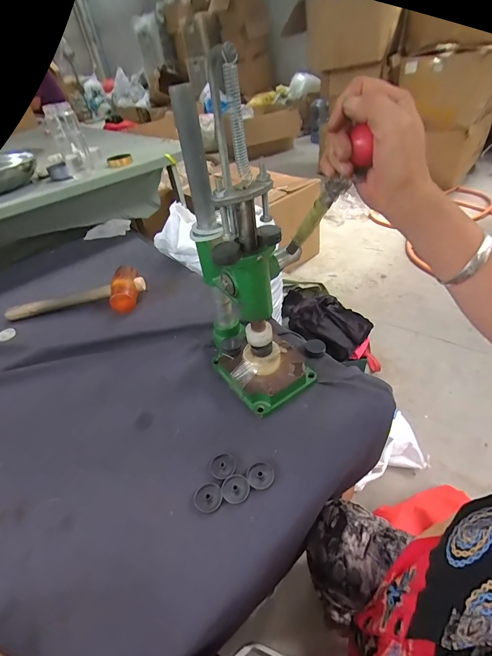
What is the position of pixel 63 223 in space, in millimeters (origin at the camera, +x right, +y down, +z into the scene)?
(-563, -323, 1009)

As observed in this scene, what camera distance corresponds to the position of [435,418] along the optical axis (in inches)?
38.46

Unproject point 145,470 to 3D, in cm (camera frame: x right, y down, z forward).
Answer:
(-13.4, 19.0, 43.8)

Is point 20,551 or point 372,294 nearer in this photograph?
point 20,551

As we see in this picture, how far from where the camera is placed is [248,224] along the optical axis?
1.211 feet

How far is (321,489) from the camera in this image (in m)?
0.400

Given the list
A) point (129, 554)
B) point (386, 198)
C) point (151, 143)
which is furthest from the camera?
point (151, 143)

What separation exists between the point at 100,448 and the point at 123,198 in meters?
0.875

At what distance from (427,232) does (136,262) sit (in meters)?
0.715

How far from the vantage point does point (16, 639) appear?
0.313m

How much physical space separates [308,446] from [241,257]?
0.255m

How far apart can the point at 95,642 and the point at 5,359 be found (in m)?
0.496

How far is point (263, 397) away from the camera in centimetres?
48.4

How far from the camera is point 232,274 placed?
41.3 cm

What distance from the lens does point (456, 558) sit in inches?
10.27

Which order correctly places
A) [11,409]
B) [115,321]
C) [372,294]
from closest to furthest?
[11,409], [115,321], [372,294]

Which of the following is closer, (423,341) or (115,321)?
(115,321)

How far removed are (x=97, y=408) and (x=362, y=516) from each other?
0.415 meters

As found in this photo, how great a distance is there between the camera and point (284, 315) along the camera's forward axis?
3.855 feet

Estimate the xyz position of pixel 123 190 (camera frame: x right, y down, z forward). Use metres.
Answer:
(-0.397, -0.448, 1.064)

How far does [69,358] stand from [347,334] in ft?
2.484

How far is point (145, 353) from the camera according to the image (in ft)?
1.956

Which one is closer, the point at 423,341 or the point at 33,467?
the point at 33,467
